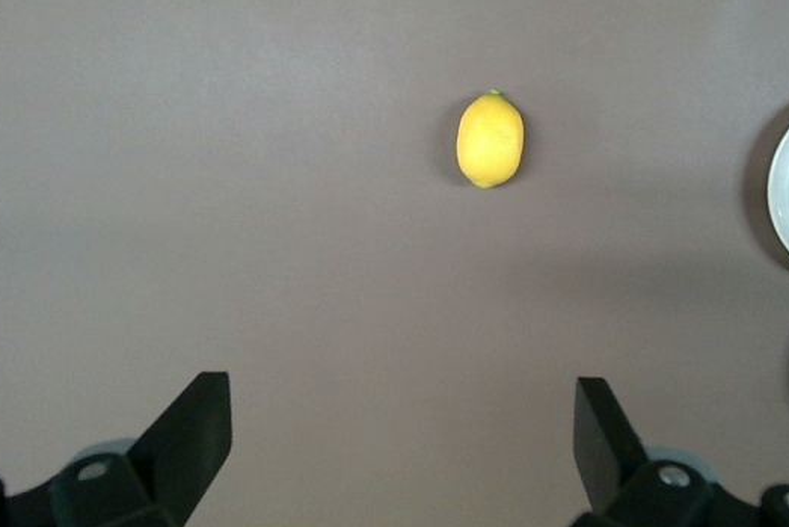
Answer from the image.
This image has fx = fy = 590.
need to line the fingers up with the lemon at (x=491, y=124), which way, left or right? right
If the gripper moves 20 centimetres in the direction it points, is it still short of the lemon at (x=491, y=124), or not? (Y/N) Y
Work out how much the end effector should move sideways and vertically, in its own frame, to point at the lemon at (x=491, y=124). right: 5.6 centimetres, up: 8.4 centimetres
